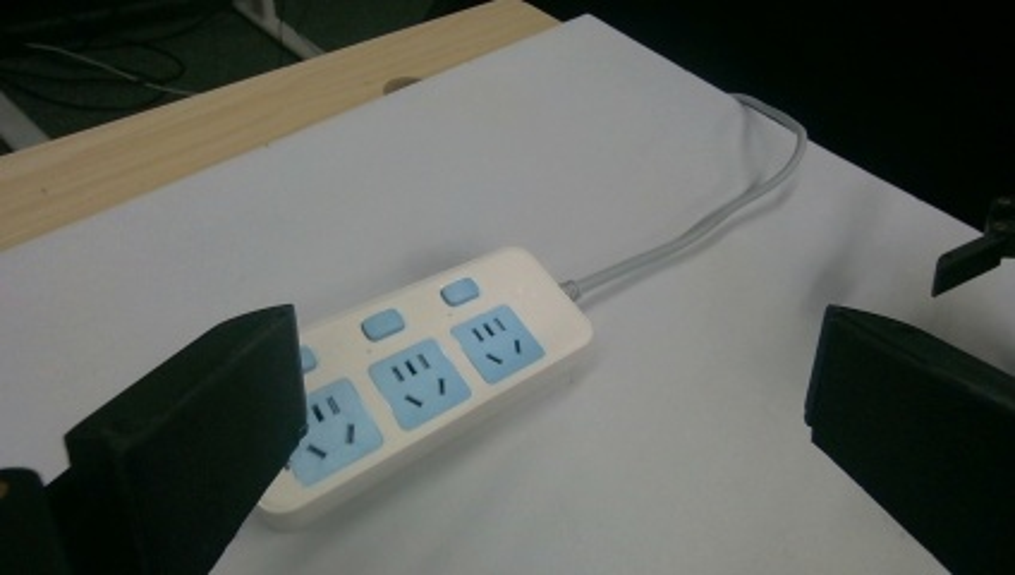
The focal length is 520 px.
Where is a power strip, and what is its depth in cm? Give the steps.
Location: (417, 365)
Edge pixels: (361, 307), (440, 444)
Size in the image = √((440 - 361)² + (444 - 307)²) = 158 px
Real size ≈ 7.2 cm
Depth = focal length · real size / size in the image = 520 · 7.2 / 158 = 23.7 cm
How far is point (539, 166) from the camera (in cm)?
38.0
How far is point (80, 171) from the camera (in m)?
0.321
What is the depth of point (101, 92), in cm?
137.0
